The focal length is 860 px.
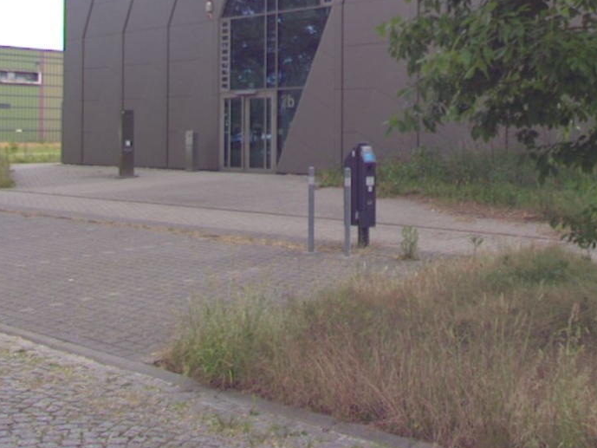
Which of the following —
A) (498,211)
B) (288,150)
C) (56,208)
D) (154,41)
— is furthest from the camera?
(154,41)

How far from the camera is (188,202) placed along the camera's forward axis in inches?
746

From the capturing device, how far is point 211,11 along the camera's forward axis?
93.4 feet

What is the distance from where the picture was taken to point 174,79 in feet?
98.5

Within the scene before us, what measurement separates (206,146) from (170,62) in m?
3.46

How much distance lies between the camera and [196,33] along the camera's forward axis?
29098mm

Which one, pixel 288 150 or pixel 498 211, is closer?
pixel 498 211

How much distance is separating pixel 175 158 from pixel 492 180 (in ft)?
51.8

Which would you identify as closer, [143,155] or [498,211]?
[498,211]

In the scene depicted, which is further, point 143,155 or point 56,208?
point 143,155

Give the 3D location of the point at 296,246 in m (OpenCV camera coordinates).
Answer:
(-0.01, 0.29, 12.07)

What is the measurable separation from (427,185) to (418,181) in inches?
39.6

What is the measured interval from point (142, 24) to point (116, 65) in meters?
2.11

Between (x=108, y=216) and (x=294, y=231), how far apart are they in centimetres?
474

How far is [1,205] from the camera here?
19.5 metres

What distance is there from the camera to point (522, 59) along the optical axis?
4812mm

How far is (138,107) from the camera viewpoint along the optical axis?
104ft

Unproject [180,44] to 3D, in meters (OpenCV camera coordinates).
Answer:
(-4.05, -6.04, 29.69)

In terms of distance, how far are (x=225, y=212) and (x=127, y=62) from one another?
55.5ft

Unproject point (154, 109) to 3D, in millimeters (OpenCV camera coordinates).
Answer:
(-5082, -3985, 30908)

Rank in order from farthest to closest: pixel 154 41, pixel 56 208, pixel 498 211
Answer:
1. pixel 154 41
2. pixel 56 208
3. pixel 498 211

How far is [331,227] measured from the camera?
14.1m

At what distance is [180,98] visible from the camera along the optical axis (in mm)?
29822
